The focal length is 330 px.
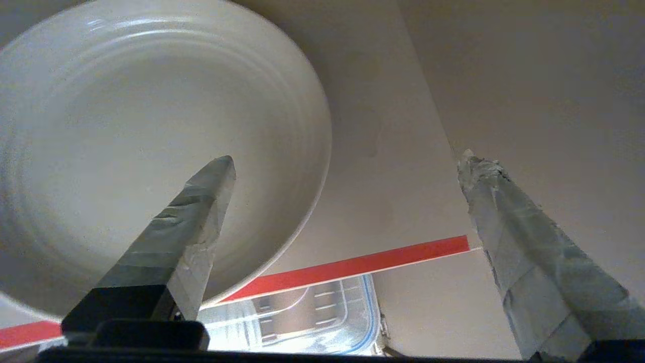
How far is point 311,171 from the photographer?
203 mm

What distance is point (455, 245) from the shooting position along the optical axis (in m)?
0.201

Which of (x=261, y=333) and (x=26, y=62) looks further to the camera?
(x=261, y=333)

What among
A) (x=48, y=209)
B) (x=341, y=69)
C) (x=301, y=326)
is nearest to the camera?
(x=48, y=209)

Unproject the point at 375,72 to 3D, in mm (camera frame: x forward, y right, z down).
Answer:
(245, 39, -83)

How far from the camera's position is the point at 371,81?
9.52 inches

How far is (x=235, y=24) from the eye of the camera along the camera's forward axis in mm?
234

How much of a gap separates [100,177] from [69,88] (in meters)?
0.065

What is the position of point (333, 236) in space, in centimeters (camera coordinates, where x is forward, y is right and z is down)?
(19.9, 0.6, 3.3)

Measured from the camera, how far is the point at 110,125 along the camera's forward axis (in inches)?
8.28

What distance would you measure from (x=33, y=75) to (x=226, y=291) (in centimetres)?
18.1

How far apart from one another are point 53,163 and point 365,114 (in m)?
0.200

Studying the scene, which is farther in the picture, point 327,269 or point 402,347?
point 402,347

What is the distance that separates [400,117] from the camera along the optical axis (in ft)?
0.762

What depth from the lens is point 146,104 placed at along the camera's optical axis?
218 millimetres

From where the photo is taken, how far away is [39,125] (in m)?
0.198

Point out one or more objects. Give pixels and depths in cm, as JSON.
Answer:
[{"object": "dish", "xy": [151, 141], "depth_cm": 21.0}, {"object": "red-edged shelf", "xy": [352, 264], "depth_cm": 19.4}]

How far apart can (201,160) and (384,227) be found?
0.124 meters
